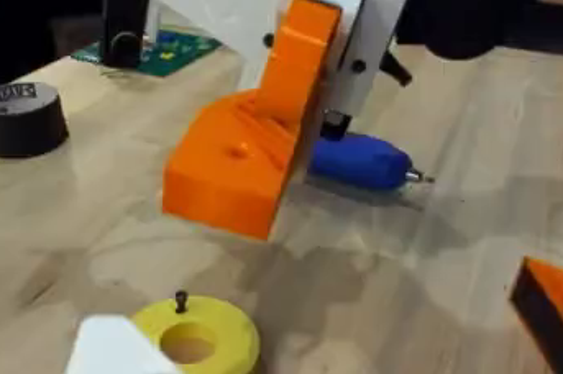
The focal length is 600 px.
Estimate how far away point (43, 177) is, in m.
0.576
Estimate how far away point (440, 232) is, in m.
0.501
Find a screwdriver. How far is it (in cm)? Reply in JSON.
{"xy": [366, 159], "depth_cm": 53.0}
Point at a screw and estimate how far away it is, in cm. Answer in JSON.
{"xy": [179, 301], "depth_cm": 39.5}
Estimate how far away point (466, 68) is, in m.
0.810
